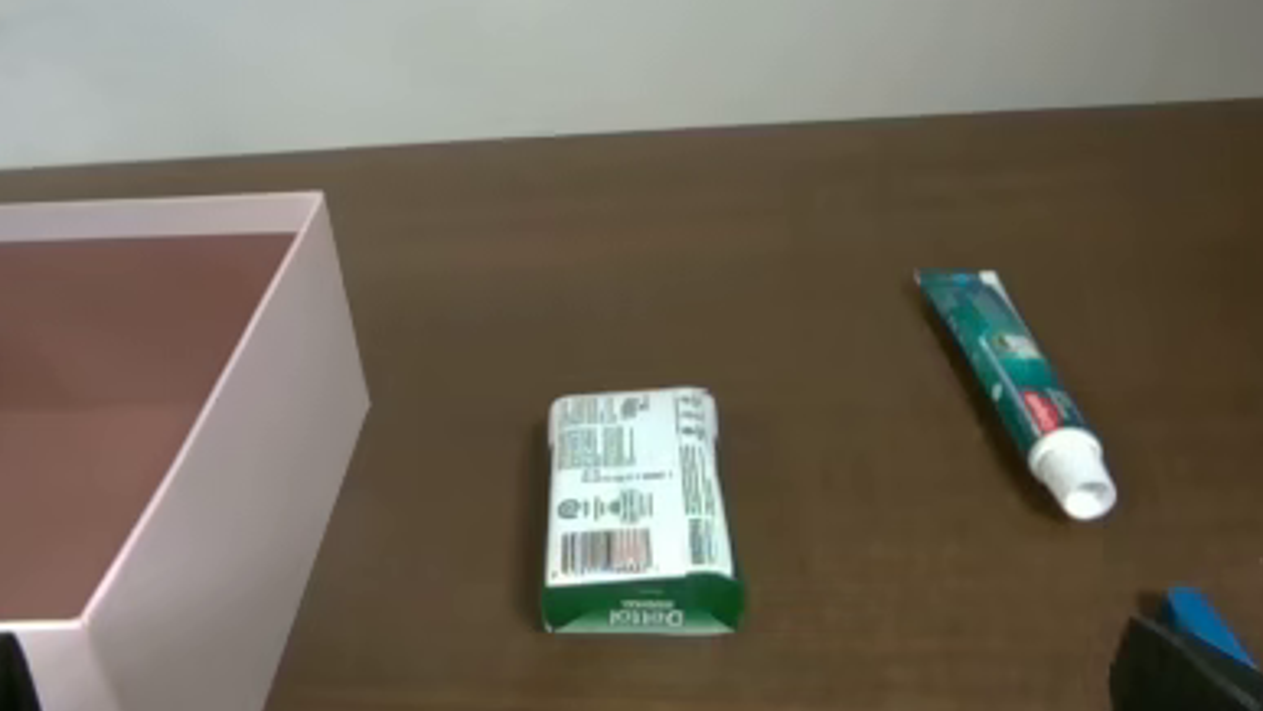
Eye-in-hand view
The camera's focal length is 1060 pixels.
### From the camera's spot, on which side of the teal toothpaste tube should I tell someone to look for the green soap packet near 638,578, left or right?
Left.

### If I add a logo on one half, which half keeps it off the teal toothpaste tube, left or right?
Left.

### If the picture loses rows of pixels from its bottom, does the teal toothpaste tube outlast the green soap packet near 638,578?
Yes.

